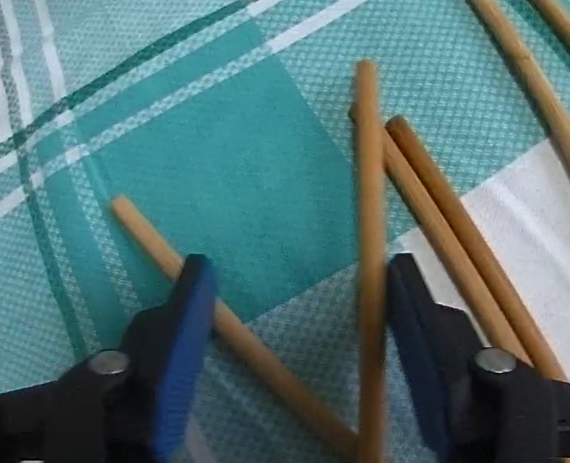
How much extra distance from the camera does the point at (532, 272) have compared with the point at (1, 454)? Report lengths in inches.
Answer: 2.1
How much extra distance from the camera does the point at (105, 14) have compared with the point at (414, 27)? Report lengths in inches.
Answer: 0.9
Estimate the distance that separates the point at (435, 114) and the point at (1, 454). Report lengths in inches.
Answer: 5.3
